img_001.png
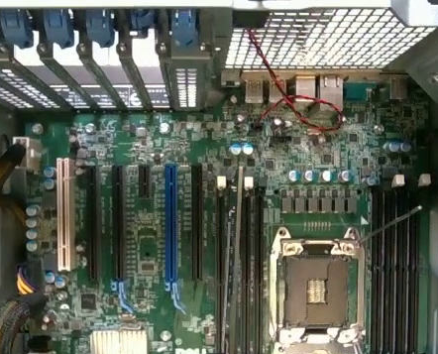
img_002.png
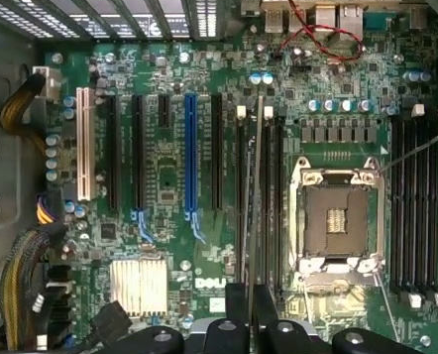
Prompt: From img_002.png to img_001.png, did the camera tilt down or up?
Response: Up

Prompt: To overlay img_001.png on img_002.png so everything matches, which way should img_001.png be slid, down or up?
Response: Up

